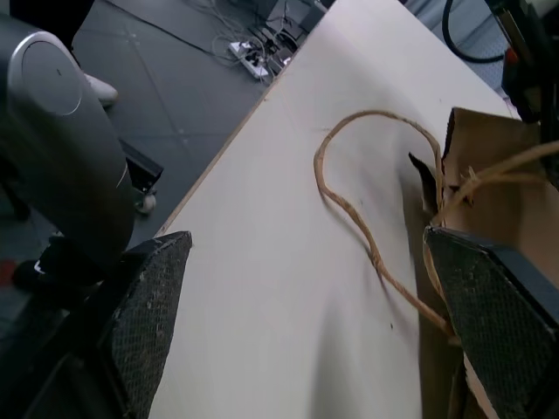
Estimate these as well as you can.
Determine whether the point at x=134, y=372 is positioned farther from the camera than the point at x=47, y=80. No
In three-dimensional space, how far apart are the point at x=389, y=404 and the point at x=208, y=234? About 10.3 centimeters
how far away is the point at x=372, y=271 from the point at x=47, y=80 About 28.6 centimeters
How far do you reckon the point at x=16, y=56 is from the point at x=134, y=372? About 28.6 centimeters
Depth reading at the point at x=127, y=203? About 41.6 centimeters
